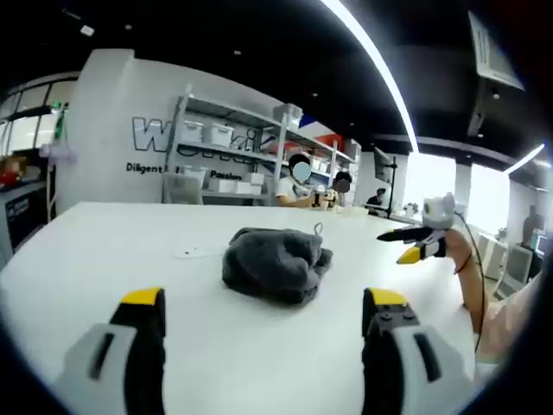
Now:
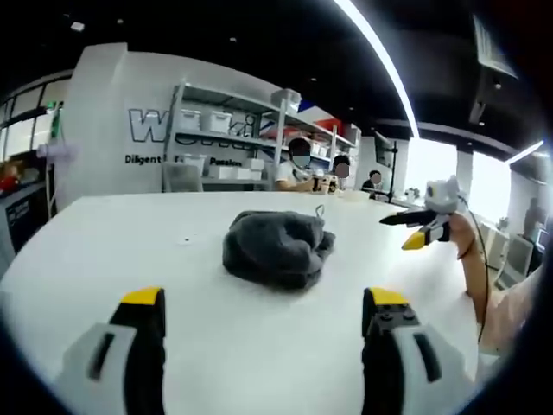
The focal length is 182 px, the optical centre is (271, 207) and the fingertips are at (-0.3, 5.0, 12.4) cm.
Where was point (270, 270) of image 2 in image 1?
[269, 286]
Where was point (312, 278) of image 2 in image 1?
[309, 294]
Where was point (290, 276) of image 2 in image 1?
[288, 292]
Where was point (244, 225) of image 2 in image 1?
[245, 242]
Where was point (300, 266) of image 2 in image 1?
[297, 283]
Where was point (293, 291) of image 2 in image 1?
[290, 306]
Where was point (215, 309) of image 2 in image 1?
[214, 322]
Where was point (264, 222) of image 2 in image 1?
[264, 239]
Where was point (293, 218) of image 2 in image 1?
[292, 236]
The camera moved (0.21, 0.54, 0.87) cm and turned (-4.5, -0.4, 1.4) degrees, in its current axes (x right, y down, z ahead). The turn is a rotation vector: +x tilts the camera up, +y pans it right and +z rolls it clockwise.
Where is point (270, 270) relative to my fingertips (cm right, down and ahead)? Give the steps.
Match in image 1: (269, 286)
Lens distortion: small
Corrected for the turn = (269, 286) rotated by (4.5, 0.4, -1.4) degrees = (272, 270)
Shift in x = 272 - 270 = 2 px, too small to triangulate
Depth by eye ~ 25.0 cm
Right of the camera ~ 0.0 cm
Down from the camera ~ 9.0 cm
From the fingertips = (right, down, depth) - fingertips = (0.0, 9.0, 25.0) - (-0.3, 5.0, 12.4) = (0.3, 4.0, 12.6) cm
Between the fingers? no
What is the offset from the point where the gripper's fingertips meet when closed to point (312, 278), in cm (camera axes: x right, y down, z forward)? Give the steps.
Match in image 1: (309, 294)
Lens distortion: small
Corrected for the turn = (309, 294) rotated by (4.5, 0.4, -1.4) degrees = (311, 276)
Shift in y = 276 - 278 = -2 px, too small to triangulate
Depth by eye ~ 26.9 cm
Right of the camera ~ 6.6 cm
Down from the camera ~ 11.4 cm
From the fingertips = (right, down, depth) - fingertips = (6.6, 11.4, 26.9) - (-0.3, 5.0, 12.4) = (6.9, 6.4, 14.5) cm
Between the fingers? no
